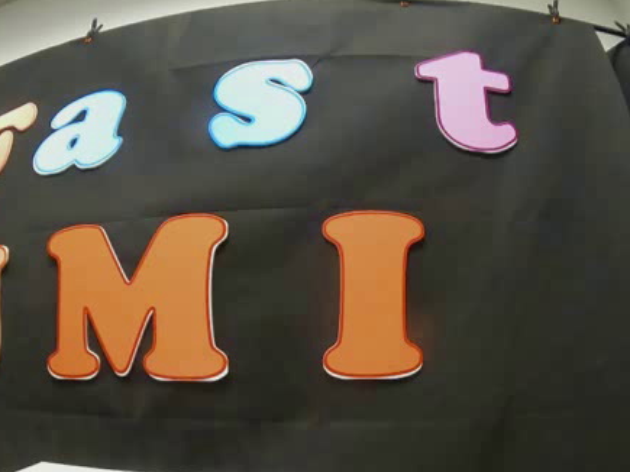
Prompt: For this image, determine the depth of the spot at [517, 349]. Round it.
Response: 66 centimetres

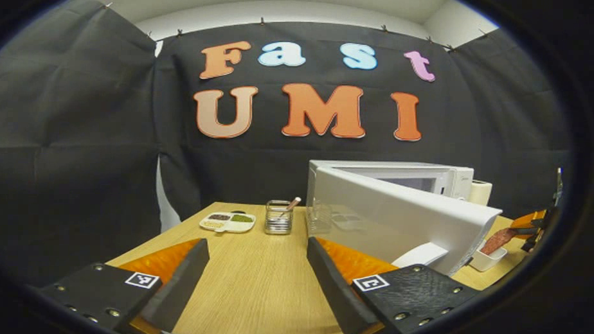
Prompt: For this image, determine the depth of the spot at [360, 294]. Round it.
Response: 8 centimetres

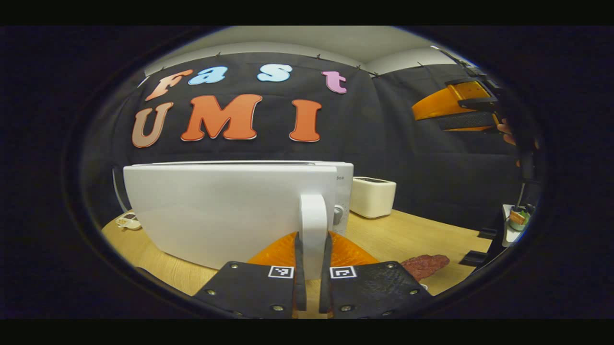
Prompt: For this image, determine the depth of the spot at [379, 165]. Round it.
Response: 101 centimetres

